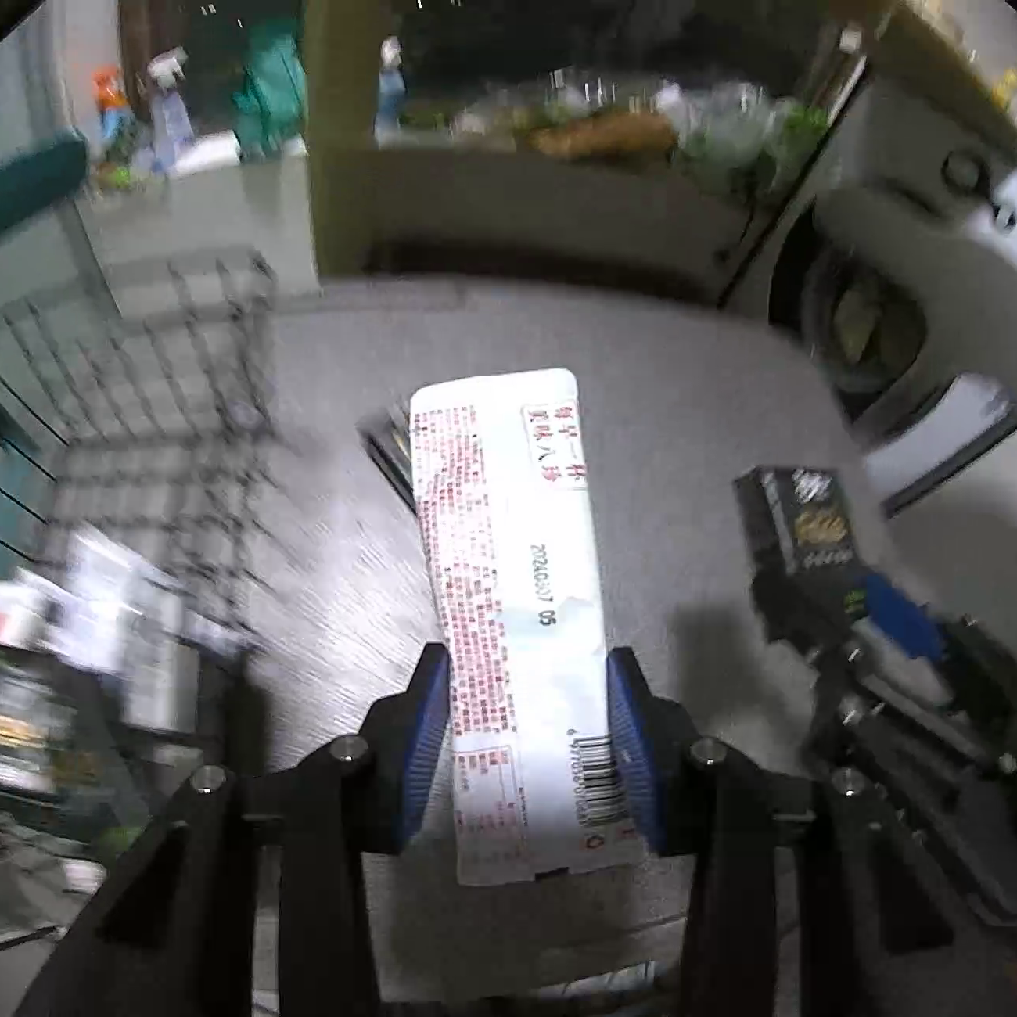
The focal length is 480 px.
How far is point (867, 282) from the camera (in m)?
0.61
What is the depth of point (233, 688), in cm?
20.5
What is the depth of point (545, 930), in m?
0.18
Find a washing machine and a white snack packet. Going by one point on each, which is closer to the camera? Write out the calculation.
Washing machine: pixel (800, 280), depth ≈ 68.4 cm
White snack packet: pixel (496, 447), depth ≈ 14.5 cm
Compare the depths: 14.5 < 68.4
Closer: white snack packet
